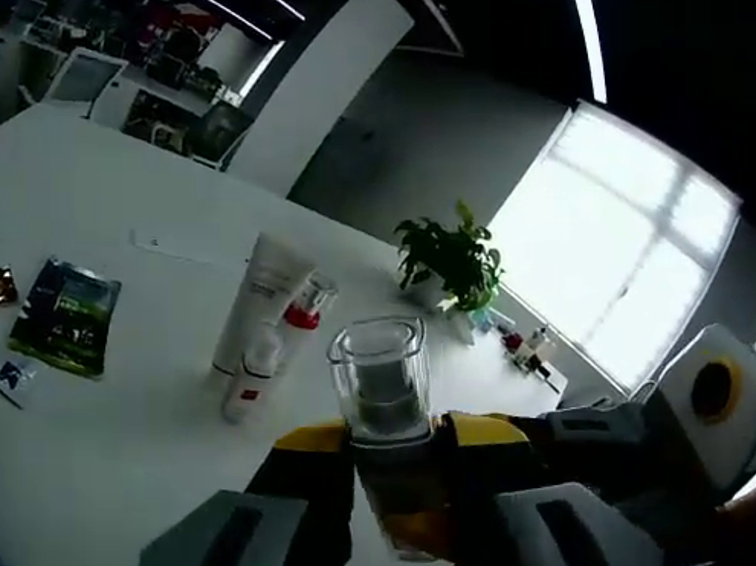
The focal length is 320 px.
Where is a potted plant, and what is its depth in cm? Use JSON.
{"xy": [445, 260], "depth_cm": 102.7}
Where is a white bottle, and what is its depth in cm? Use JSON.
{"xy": [255, 376], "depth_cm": 25.7}
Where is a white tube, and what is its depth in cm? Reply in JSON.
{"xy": [278, 269], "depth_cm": 26.7}
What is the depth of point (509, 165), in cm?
257.3
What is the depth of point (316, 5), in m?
2.417
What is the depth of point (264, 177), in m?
2.770
